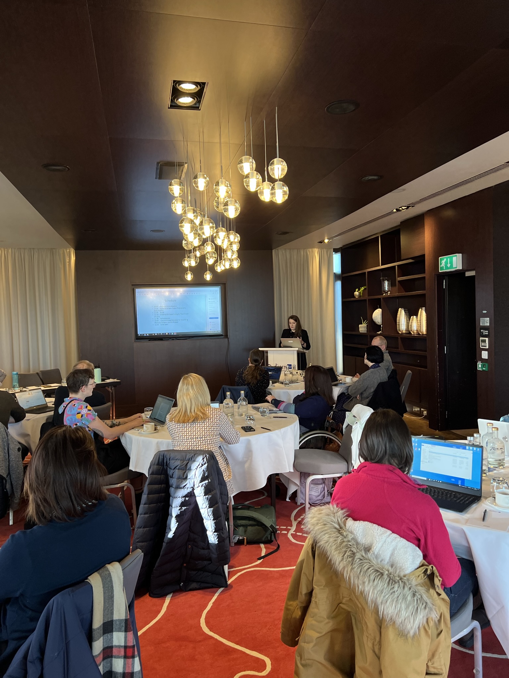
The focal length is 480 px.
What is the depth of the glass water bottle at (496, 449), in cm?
290.0
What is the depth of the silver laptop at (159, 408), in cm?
425.8
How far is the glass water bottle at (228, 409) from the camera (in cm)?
469.5
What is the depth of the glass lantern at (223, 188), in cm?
323.4
